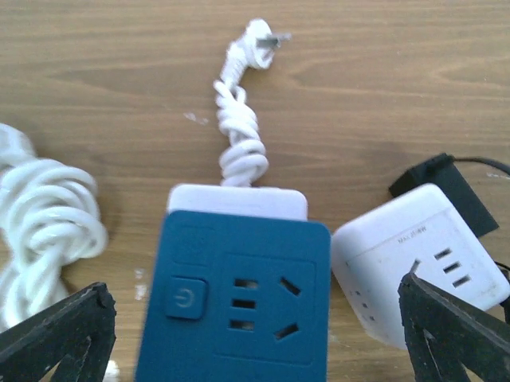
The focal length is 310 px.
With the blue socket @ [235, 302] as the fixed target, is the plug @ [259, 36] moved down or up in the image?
Down
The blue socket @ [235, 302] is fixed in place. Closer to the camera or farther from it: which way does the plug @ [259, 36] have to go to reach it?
Closer
